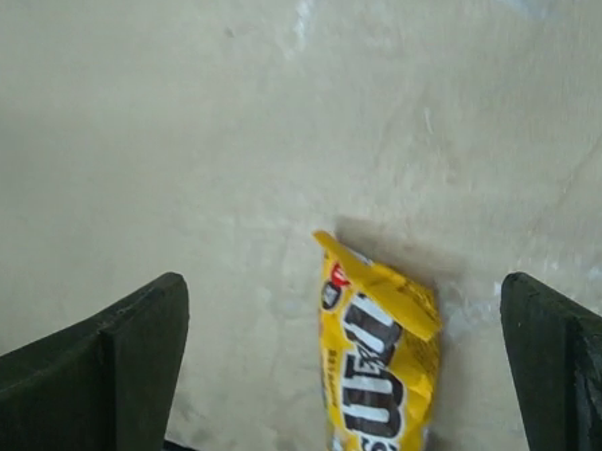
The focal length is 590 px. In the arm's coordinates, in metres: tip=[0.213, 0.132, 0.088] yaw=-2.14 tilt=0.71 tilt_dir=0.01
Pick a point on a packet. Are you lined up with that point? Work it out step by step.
Packet: pixel (380, 322)
Where the gripper would land, going straight down: (443, 199)
Error right in the image: about -0.013 m
Error up in the image: about -0.041 m
Image right, in the arm's axes = (cos(yaw), sin(yaw)) = (cos(-2.14), sin(-2.14)) = (-0.539, -0.842)
Image up, in the arm's axes = (-sin(yaw), cos(yaw)) = (0.842, -0.539)
Move = error right * image right + error up * image up = -0.013 * (-0.539, -0.842) + (-0.041) * (0.842, -0.539) = (-0.028, 0.033) m
Target = tip + move = (0.213, 0.132) + (-0.028, 0.033) = (0.185, 0.165) m
Length of the move = sqrt((-0.028)^2 + 0.033^2) = 0.043 m
Lined up (within 0.02 m)? 0.043 >= 0.02, so no
